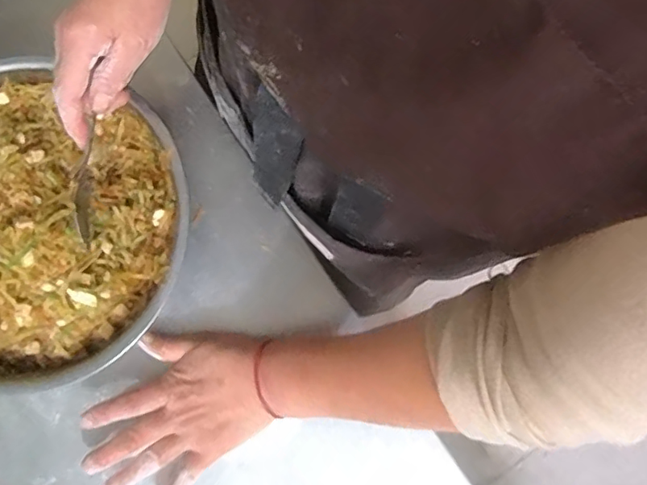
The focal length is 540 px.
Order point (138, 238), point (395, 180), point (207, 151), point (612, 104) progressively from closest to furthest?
point (612, 104) → point (395, 180) → point (138, 238) → point (207, 151)

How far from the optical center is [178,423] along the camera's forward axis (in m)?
0.440

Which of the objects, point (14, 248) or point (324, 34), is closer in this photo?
point (324, 34)

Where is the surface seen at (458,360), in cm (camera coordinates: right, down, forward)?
(7.3, 6.4, 32.4)

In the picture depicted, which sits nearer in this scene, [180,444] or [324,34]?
[324,34]

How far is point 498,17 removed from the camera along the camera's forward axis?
0.149m

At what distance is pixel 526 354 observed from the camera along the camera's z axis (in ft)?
0.951

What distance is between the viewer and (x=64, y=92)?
1.123ft

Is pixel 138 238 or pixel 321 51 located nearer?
pixel 321 51

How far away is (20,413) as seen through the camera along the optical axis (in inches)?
17.68

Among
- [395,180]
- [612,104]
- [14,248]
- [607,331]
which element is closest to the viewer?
[612,104]

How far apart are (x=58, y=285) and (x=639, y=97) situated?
373mm

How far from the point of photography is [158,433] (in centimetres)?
43.8

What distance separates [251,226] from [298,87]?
0.282 m

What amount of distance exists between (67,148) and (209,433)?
258 millimetres

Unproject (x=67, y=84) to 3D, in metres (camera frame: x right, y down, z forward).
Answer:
(-0.174, -0.108, 0.340)

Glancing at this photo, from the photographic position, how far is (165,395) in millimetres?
438

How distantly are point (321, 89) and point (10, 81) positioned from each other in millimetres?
344

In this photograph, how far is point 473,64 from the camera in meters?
0.160

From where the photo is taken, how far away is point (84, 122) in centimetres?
36.2

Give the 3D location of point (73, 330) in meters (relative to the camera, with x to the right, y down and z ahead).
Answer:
(-0.190, 0.067, 0.397)

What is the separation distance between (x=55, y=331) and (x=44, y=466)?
0.137 metres

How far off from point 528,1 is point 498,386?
21.5cm
